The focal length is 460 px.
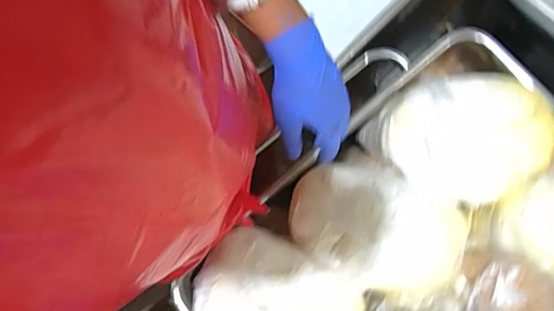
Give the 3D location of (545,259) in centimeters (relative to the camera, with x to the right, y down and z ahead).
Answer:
(36.0, 13.9, 59.3)

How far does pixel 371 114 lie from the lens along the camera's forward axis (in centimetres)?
75.0

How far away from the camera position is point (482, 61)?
787 millimetres

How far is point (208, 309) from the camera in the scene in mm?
609

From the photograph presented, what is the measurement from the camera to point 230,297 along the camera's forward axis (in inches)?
23.69

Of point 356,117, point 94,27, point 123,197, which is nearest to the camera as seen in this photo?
point 94,27

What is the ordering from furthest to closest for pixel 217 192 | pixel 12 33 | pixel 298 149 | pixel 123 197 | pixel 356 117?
pixel 356 117 > pixel 298 149 > pixel 217 192 > pixel 123 197 > pixel 12 33

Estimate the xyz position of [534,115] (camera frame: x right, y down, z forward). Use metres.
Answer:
(0.370, -0.057, 0.643)

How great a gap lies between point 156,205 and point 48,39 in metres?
0.16

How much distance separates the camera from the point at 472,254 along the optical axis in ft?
2.12

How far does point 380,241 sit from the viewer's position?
0.59m

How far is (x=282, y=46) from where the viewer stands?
0.44 m

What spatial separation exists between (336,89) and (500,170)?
32.6cm

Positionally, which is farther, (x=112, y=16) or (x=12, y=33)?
(x=112, y=16)

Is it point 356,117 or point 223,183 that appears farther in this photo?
point 356,117

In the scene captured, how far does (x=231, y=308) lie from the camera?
60.2 centimetres

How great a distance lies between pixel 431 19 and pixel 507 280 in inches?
29.10

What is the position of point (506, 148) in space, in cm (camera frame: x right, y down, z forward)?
(33.7, -1.0, 65.7)

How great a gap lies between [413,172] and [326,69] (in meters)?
0.27

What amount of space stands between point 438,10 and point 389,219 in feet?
2.27

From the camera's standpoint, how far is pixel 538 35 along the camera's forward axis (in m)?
1.00

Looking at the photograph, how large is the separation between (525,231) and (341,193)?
0.26 meters

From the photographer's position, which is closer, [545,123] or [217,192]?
[217,192]
